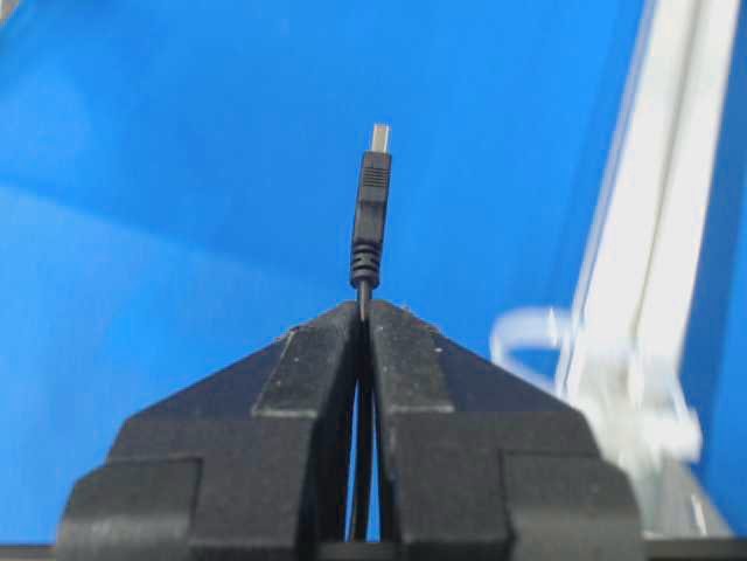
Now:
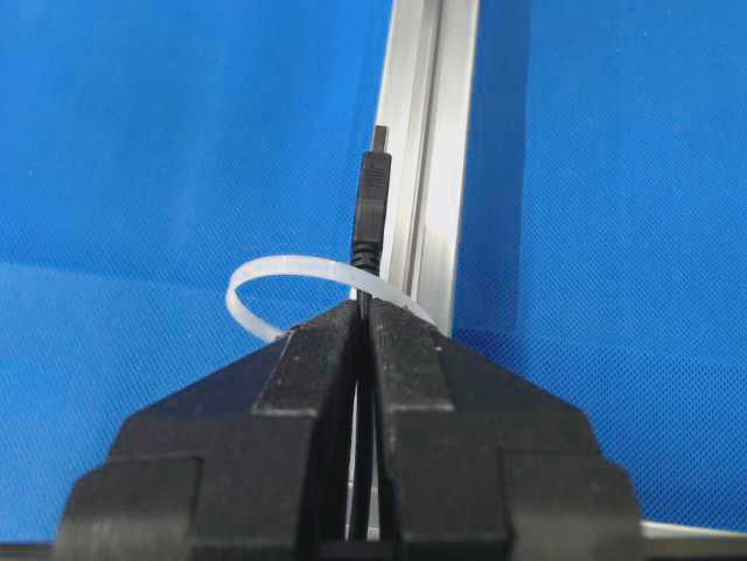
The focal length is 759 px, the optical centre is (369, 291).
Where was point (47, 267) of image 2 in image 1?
[274, 270]
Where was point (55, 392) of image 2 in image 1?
hidden
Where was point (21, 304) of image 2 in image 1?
[248, 301]
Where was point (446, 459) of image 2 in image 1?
on the gripper
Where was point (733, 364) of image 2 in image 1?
out of view
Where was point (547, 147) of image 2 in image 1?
out of view
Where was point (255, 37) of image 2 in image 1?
[483, 83]
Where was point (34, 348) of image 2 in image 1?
[257, 345]
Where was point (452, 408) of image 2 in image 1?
on the gripper
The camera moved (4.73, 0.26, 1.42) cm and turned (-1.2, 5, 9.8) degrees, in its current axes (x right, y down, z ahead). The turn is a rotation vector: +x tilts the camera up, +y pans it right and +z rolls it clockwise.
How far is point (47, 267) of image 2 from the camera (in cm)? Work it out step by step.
Same point in image 1: (274, 270)
Lens distortion: small
Corrected for the turn = (274, 270) rotated by (1.2, -5, -9.8) degrees = (202, 276)
Parallax in x = 202 - 47 = 155 px
Pixels from centre = 202 - 369 = -167 px
Depth = (focal length × move right - pixels from centre × move ahead) / parallax = (759 × 4.73 - (-167) × 1.42) / 155 = (3590.07 - (-237.14)) / 155 = 3827.21 / 155 = 24.7 cm
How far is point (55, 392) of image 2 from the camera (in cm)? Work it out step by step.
Same point in image 1: hidden, so can't triangulate
Depth by eye ≈ 22.7 cm
